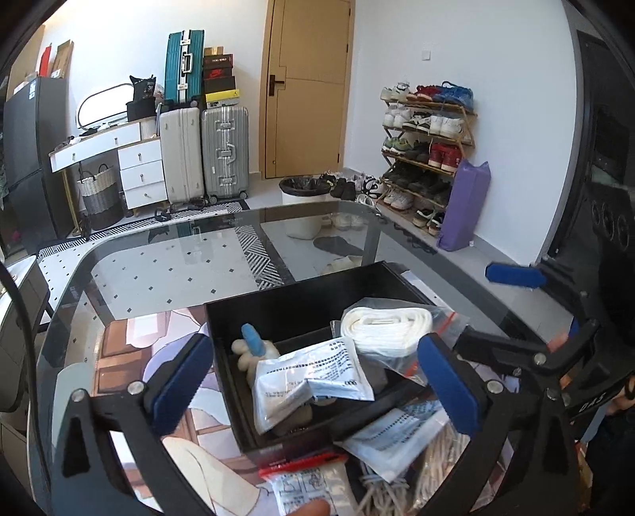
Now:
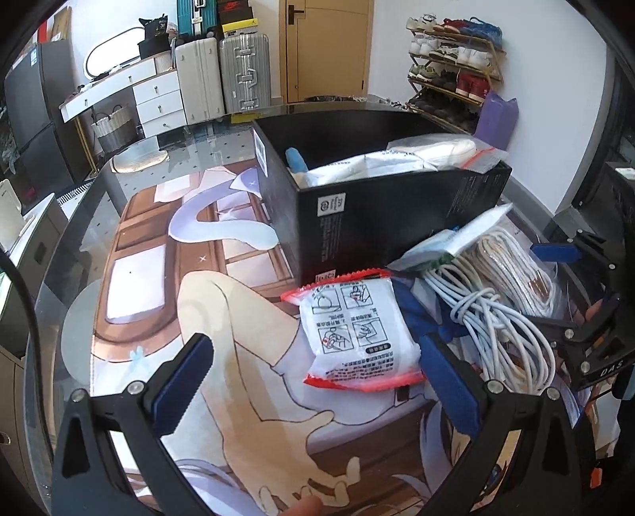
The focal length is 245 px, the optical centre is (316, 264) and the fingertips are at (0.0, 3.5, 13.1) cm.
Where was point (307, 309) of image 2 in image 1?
[276, 492]
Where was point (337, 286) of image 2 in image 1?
[299, 475]
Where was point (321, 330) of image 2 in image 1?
[286, 506]
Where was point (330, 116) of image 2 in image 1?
[286, 291]
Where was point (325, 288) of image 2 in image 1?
[289, 477]
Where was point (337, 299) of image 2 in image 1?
[298, 485]
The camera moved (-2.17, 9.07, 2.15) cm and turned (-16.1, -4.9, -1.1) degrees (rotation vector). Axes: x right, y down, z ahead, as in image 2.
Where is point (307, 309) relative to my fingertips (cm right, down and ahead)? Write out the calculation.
Same point in image 1: (276, 492)
Lens distortion: too large to triangulate
Estimated depth ≈ 12.1 cm
Right of the camera = (x − centre x) × depth / focal length = (307 − 316) × 12.1 / 245 = -0.4 cm
Down from the camera = (y − centre y) × depth / focal length = (309 − 264) × 12.1 / 245 = 2.2 cm
From the fingertips = (right, down, depth) − fingertips = (-0.4, 2.2, 12.1) − (0.0, 3.5, 13.1) = (-0.4, -1.3, -1.0) cm
Would the fingertips close on that exact spot? maybe
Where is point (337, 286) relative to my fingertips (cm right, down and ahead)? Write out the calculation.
Same point in image 1: (299, 475)
Lens distortion: too large to triangulate
Estimated depth ≈ 12.7 cm
Right of the camera = (x − centre x) × depth / focal length = (337 − 316) × 12.7 / 245 = 1.1 cm
Down from the camera = (y − centre y) × depth / focal length = (286 − 264) × 12.7 / 245 = 1.1 cm
From the fingertips = (right, down, depth) − fingertips = (1.1, 1.1, 12.7) − (0.0, 3.5, 13.1) = (1.1, -2.4, -0.4) cm
Would the fingertips close on that exact spot? no
